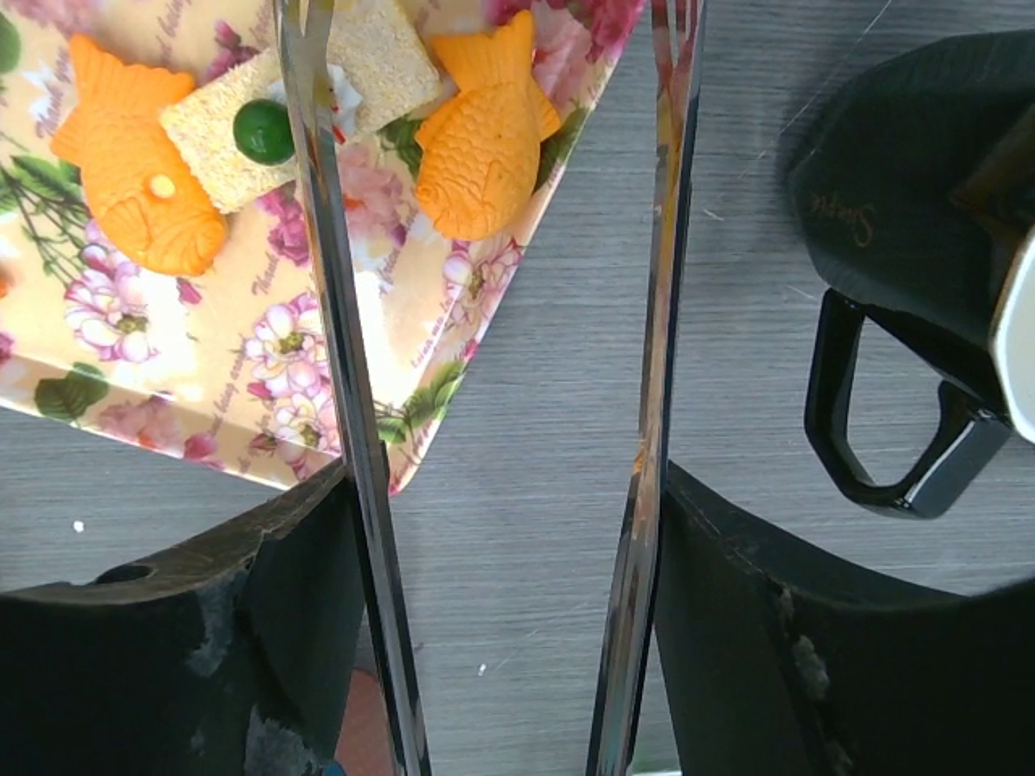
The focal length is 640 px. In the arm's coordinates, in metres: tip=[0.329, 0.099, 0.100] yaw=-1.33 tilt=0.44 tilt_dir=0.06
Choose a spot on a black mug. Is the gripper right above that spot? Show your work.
Black mug: at (911, 181)
Going straight down, the gripper lands at: (492, 336)
Error right in the picture: about 0.090 m
Error up in the picture: about 0.062 m
Picture right, in the arm's axes = (cos(yaw), sin(yaw)) = (cos(-1.33), sin(-1.33)) = (0.238, -0.971)
Picture up, in the arm's axes = (-sin(yaw), cos(yaw)) = (0.971, 0.238)
Move = error right * picture right + error up * picture up = 0.090 * (0.238, -0.971) + 0.062 * (0.971, 0.238) = (0.082, -0.073) m
Goal = tip + move = (0.329, 0.099) + (0.082, -0.073) = (0.411, 0.026) m
Length of the move = sqrt(0.082^2 + (-0.073)^2) = 0.110 m
Lined up (within 0.02 m)? 0.110 >= 0.02, so no
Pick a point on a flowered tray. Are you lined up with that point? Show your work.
Flowered tray: at (202, 371)
Going straight down, the gripper lands at: (492, 336)
Error right in the picture: about -0.100 m
Error up in the picture: about -0.007 m
Picture right, in the arm's axes = (cos(yaw), sin(yaw)) = (cos(-1.33), sin(-1.33)) = (0.238, -0.971)
Picture up, in the arm's axes = (-sin(yaw), cos(yaw)) = (0.971, 0.238)
Move = error right * picture right + error up * picture up = -0.100 * (0.238, -0.971) + (-0.007) * (0.971, 0.238) = (-0.031, 0.095) m
Goal = tip + move = (0.329, 0.099) + (-0.031, 0.095) = (0.298, 0.194) m
Length of the move = sqrt((-0.031)^2 + 0.095^2) = 0.100 m
Lined up (within 0.02 m)? 0.100 >= 0.02, so no
